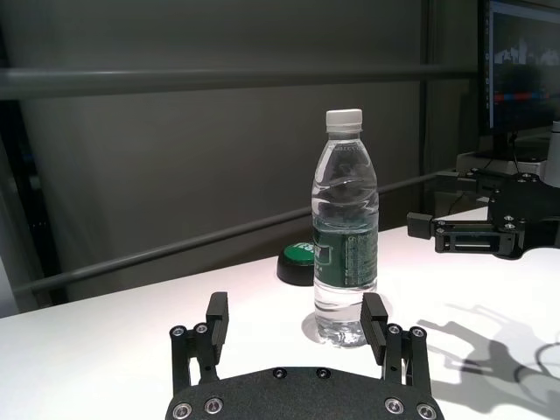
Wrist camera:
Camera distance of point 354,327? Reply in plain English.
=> Depth: 32.8 centimeters.
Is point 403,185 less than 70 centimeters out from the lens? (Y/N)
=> N
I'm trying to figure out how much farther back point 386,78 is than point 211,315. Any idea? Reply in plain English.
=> The gap is 80.4 centimeters.
